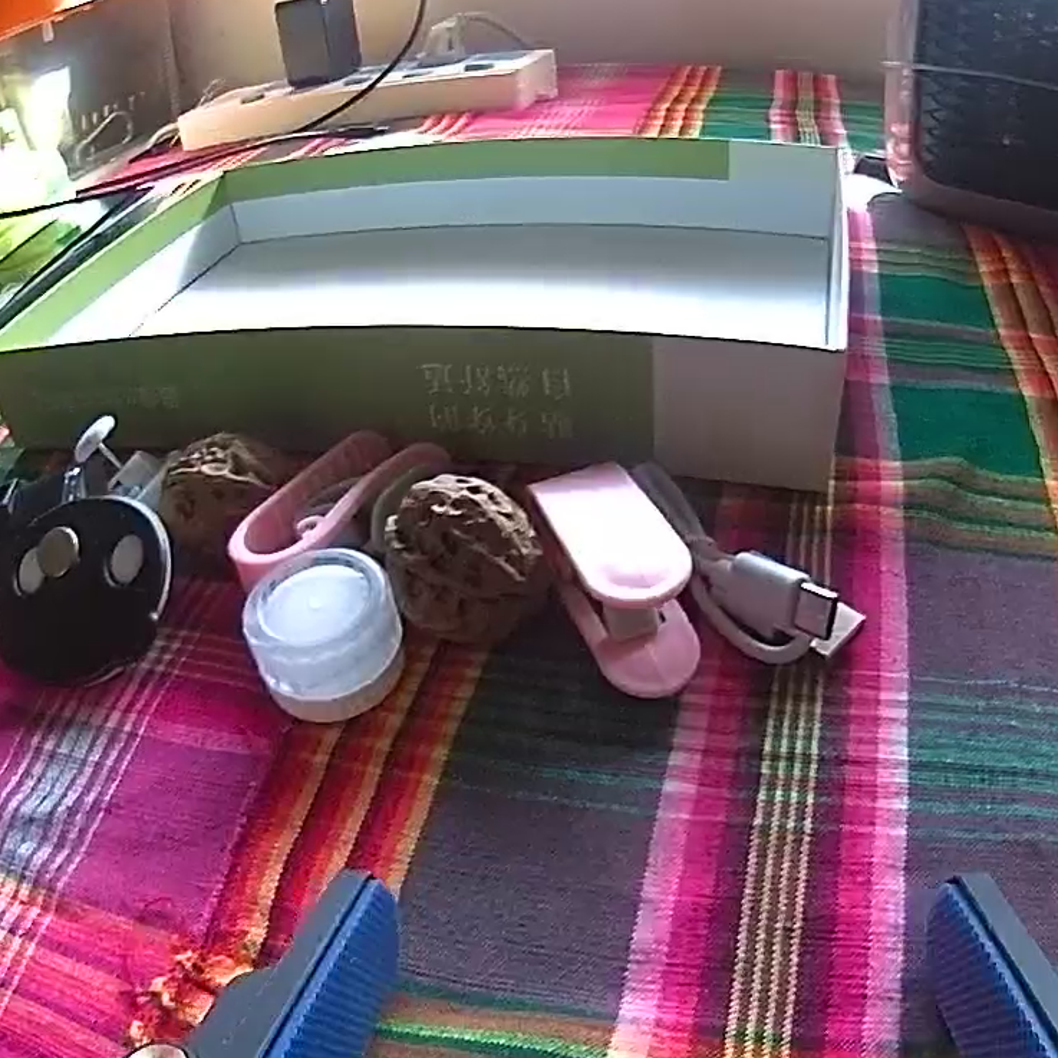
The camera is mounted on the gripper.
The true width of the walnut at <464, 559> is 27 mm.
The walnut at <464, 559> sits 145 mm from the camera.
